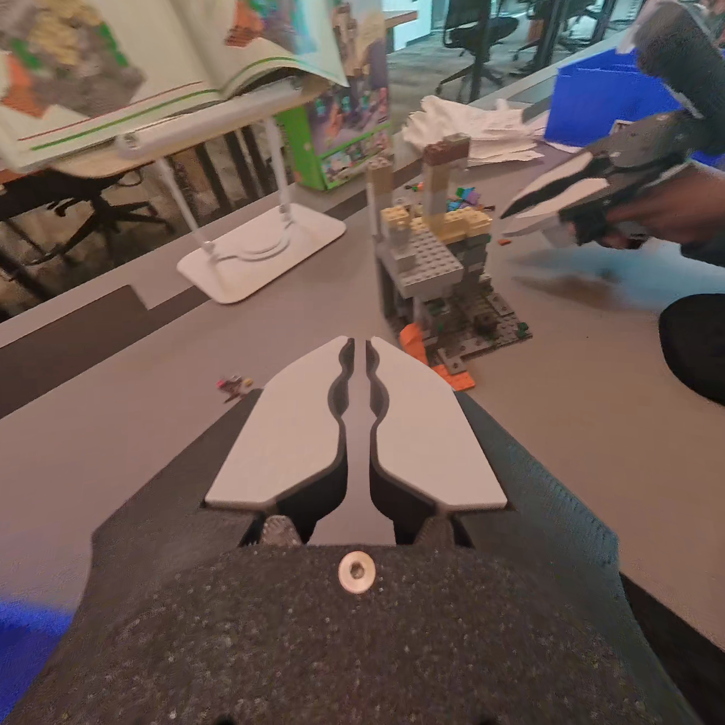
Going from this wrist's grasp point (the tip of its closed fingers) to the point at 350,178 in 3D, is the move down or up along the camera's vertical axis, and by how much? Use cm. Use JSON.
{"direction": "up", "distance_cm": 33.4}

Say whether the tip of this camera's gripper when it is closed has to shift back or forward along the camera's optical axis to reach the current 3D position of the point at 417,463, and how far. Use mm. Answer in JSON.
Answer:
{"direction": "back", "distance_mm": 72}

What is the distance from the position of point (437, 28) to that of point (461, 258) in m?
6.877

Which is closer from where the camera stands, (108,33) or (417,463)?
(417,463)

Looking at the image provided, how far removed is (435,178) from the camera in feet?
0.792

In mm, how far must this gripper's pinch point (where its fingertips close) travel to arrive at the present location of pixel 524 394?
195

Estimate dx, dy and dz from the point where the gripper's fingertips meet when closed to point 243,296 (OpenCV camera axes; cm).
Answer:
(-15.2, -7.5, 24.9)

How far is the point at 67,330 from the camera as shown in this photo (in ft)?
1.308

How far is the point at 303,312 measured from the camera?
0.368 m

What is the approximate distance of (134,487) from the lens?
25.9cm

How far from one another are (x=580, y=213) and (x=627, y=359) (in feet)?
0.464

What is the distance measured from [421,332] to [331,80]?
1.162ft

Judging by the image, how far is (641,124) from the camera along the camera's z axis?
27.8 centimetres

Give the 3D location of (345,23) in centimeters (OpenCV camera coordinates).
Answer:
(-2.5, -49.2, 44.2)

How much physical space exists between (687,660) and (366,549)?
22.0 cm

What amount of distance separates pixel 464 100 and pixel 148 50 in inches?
145.02

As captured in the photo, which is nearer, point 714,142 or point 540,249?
point 714,142

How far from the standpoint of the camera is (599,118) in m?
0.511

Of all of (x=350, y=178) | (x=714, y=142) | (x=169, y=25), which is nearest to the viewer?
(x=714, y=142)

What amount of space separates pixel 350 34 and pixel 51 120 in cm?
42.3

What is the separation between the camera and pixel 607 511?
0.683 ft

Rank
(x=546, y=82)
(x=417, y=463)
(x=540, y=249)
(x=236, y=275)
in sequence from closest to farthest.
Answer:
1. (x=417, y=463)
2. (x=540, y=249)
3. (x=236, y=275)
4. (x=546, y=82)

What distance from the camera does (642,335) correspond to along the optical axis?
290 mm

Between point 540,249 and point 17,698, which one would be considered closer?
point 17,698

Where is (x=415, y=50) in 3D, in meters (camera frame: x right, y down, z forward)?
(0.765, -4.528, 4.419)

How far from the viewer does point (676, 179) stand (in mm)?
265

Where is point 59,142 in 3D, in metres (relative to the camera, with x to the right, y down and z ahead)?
(-0.261, -0.190, 0.262)
